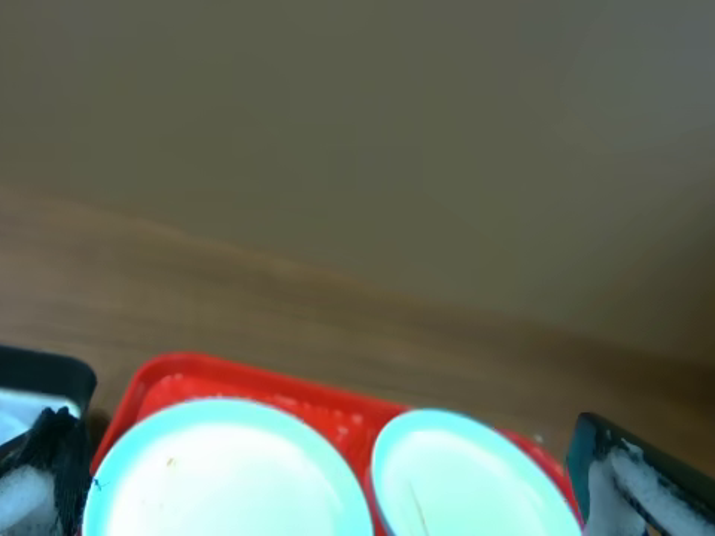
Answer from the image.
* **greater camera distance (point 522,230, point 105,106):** point 522,230
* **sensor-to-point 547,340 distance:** 74.9 cm
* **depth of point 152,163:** 55.6 cm
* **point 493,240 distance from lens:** 70.4 cm
